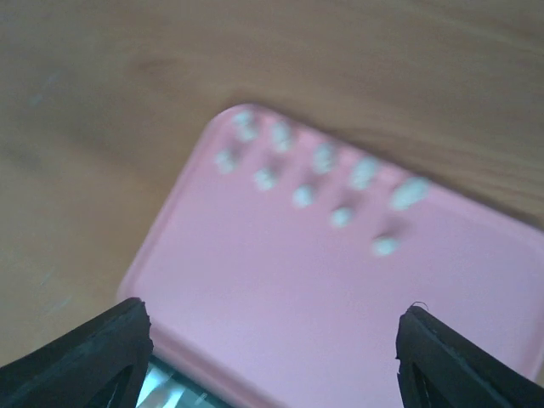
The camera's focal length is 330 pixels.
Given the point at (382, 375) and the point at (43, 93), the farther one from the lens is the point at (43, 93).
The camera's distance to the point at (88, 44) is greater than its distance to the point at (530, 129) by 3.3 inches.
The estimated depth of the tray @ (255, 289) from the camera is 11.0 inches.
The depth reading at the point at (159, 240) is 11.7 inches.
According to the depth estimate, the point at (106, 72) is 13.6 inches from the camera.
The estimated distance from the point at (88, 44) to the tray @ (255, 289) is 12.3 inches.
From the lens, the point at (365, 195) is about 11.0 inches away.
